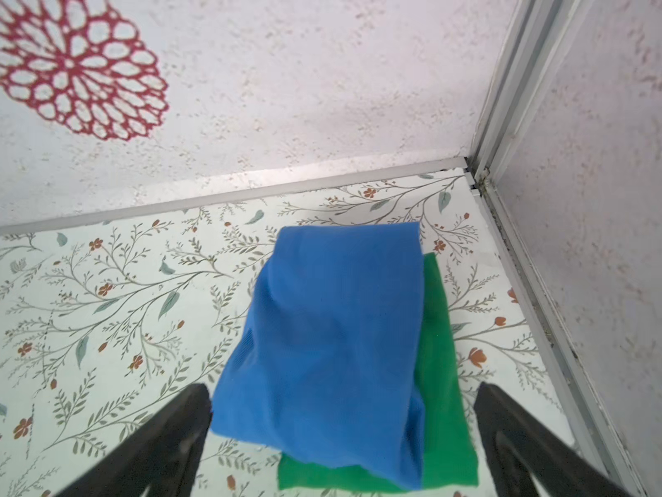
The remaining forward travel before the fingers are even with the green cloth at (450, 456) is 4.8 cm.
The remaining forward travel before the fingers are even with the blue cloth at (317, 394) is 6.0 cm.
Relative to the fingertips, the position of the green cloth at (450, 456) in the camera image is lower.
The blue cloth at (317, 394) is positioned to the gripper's left.
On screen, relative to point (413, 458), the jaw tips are higher.
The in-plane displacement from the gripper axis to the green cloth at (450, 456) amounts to 7.6 cm right and 12.6 cm down.
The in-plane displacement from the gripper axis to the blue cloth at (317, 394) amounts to 1.6 cm left and 8.0 cm down.
